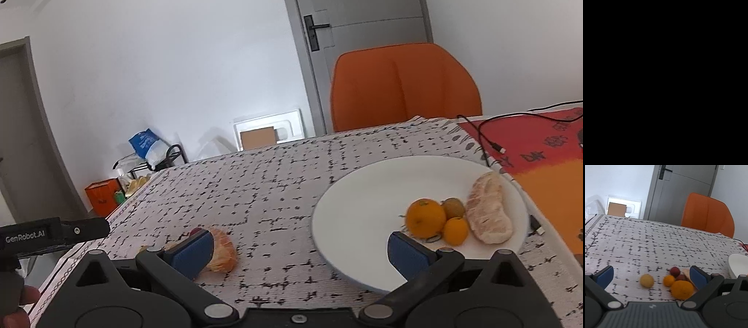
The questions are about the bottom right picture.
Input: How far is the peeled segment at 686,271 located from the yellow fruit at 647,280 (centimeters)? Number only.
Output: 9.2
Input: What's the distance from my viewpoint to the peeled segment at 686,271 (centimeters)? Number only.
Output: 27.0
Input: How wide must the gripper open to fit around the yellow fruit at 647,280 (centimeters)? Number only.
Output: 2.7
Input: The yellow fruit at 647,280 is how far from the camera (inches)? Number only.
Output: 9.2
